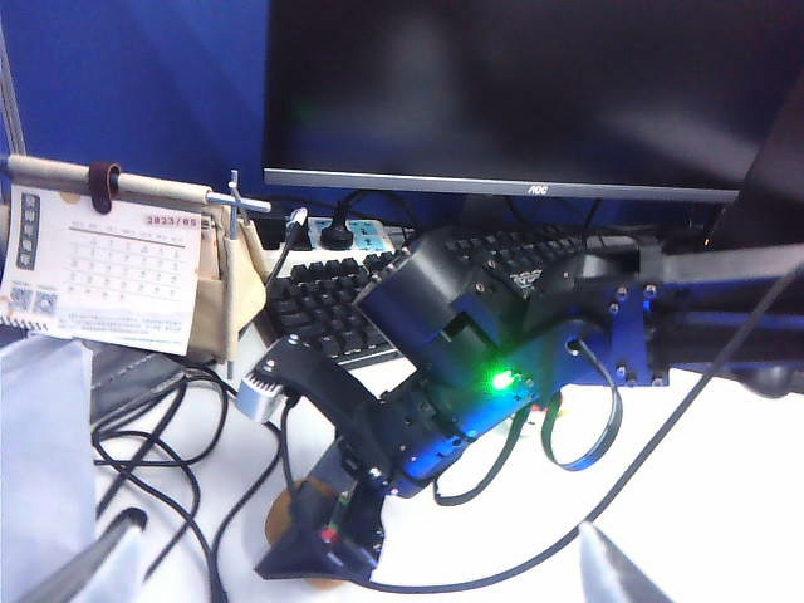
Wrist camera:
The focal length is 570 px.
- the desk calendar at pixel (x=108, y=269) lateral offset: 23.2 cm to the left
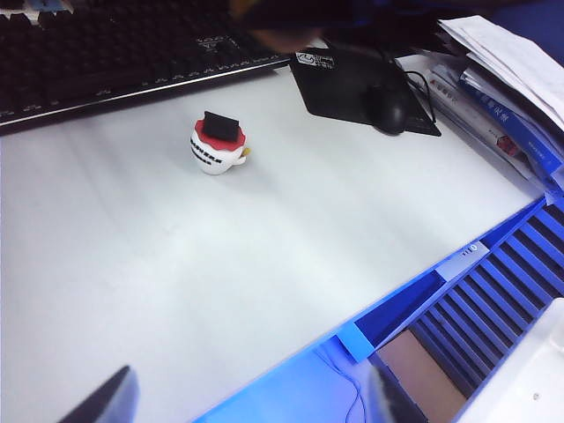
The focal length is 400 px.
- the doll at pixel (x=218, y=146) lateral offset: 6.3 cm to the left
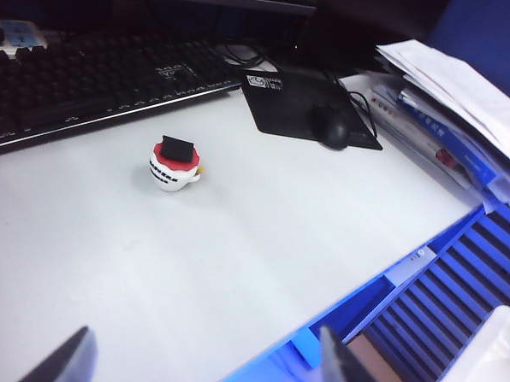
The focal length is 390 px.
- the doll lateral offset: 6.8 cm to the left
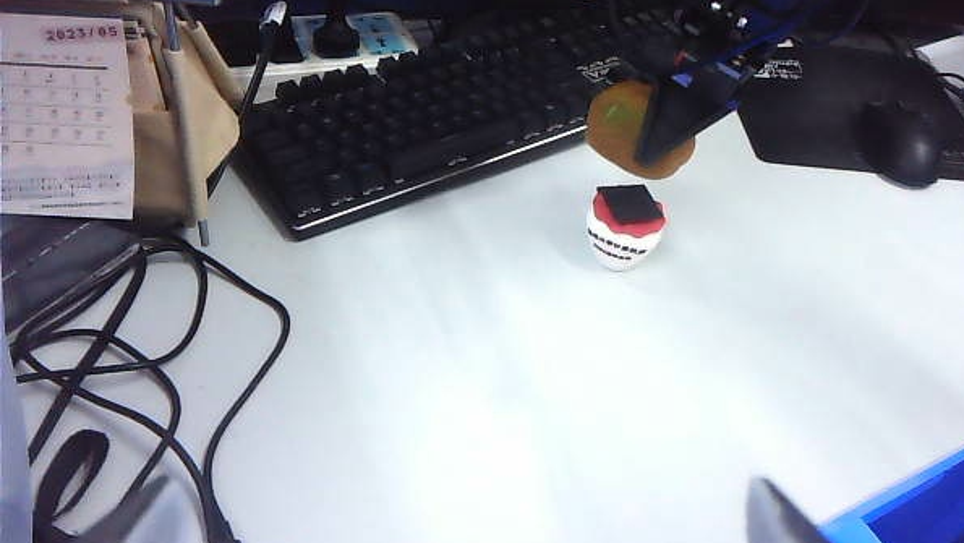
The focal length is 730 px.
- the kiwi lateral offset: 6.0 cm to the right
